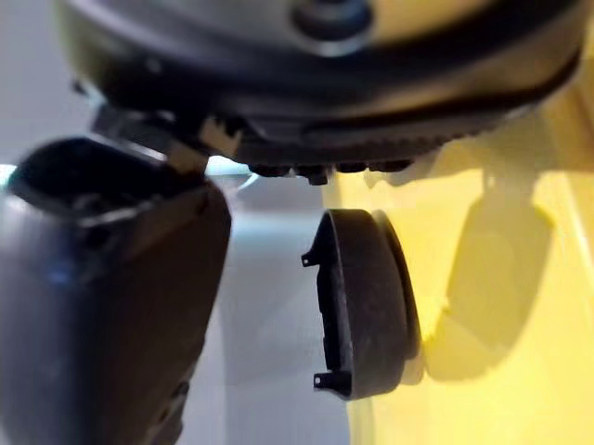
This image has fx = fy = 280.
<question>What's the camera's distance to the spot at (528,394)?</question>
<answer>9.1 centimetres from the camera.</answer>
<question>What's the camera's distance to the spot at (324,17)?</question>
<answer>4.1 centimetres from the camera.</answer>
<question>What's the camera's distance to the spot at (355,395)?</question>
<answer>16.0 centimetres from the camera.</answer>
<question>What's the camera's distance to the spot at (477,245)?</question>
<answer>11.1 centimetres from the camera.</answer>
